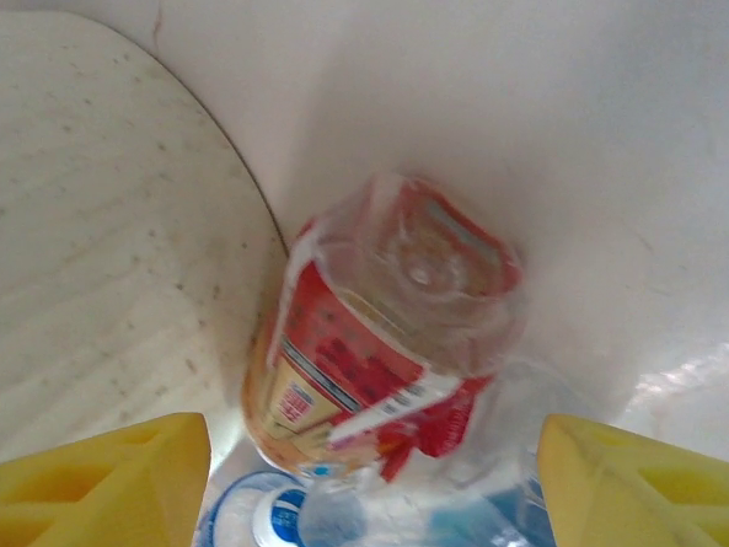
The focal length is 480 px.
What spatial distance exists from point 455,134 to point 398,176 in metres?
0.021

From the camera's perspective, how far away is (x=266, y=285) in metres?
0.183

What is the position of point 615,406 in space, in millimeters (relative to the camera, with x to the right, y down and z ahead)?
(78, 41, 149)

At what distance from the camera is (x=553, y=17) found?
0.107 m

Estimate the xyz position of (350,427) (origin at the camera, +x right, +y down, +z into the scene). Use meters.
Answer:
(-0.003, 0.040, 0.127)

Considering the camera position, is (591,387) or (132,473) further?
(591,387)

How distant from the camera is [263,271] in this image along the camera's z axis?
0.182 metres

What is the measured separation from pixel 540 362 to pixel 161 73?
0.544 feet

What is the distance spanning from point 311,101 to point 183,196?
5.2cm

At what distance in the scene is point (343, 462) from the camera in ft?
0.486

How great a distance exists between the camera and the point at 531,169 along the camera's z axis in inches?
4.97

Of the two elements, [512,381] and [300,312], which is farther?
[512,381]

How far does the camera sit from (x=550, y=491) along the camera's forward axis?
0.295 ft

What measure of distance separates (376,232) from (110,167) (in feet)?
0.283

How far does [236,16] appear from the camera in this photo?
0.152m

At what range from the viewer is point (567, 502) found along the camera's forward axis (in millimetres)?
83

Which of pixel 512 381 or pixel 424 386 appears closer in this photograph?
pixel 424 386

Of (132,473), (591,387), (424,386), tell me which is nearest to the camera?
(132,473)

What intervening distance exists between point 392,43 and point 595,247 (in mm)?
77

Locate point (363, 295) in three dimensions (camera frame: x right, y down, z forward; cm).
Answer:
(0.0, 0.5, 10.5)

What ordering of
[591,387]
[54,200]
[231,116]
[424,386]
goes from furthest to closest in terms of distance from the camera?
[231,116] → [591,387] → [54,200] → [424,386]

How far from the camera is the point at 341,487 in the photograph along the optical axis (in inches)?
6.97

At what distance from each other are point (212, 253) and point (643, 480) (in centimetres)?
13.6
